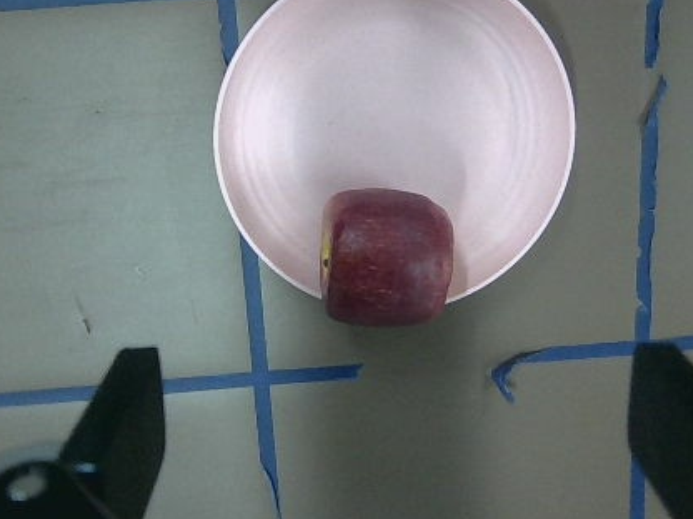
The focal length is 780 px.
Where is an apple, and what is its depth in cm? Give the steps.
Pixel: (385, 238)
Edge pixels: (386, 188), (386, 325)
Size in pixels = 325 - 188 = 137 px
Real size ~ 7.1 cm
Depth = focal length * real size / size in pixels = 780 * 7.1 / 137 = 40.4 cm
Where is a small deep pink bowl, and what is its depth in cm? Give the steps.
Pixel: (397, 72)
Edge pixels: (216, 120), (574, 133)
Size in pixels = sqrt((574 - 216)**2 + (133 - 120)**2) = 358 px
Real size ~ 19.7 cm
Depth = focal length * real size / size in pixels = 780 * 19.7 / 358 = 42.9 cm
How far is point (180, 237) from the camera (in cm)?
46.5
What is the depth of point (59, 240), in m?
0.46
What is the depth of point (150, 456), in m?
0.14
